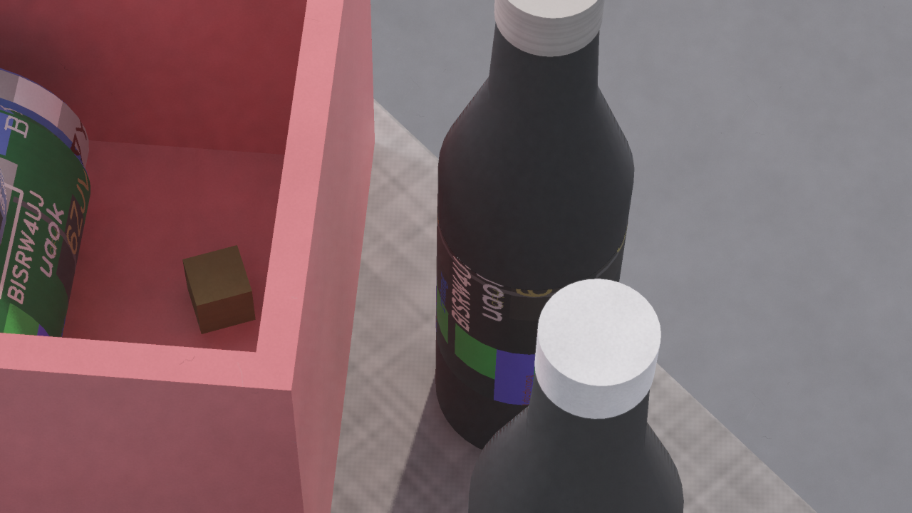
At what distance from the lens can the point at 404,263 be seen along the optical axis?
820 mm

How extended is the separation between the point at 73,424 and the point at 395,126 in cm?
26.0

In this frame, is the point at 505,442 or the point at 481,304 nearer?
the point at 505,442

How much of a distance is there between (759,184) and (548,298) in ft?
3.93

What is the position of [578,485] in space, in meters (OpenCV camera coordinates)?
(0.032, 0.060, 0.576)

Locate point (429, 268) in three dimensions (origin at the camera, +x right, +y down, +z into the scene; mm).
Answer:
(-10, 5, 819)

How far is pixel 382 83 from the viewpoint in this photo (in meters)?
1.91

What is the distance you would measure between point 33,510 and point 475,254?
0.16m

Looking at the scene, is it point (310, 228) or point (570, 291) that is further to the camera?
point (310, 228)

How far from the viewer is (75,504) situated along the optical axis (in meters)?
0.67

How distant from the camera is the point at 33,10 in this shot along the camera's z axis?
777 mm

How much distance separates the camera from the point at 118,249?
0.82 m

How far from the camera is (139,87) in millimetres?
811

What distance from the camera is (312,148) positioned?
64.0 cm

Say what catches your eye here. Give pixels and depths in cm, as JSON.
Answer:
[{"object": "bottle", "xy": [524, 206], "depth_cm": 65.1}]

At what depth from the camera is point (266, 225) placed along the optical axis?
824 mm

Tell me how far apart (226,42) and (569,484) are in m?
0.27

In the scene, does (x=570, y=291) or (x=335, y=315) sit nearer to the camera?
(x=570, y=291)
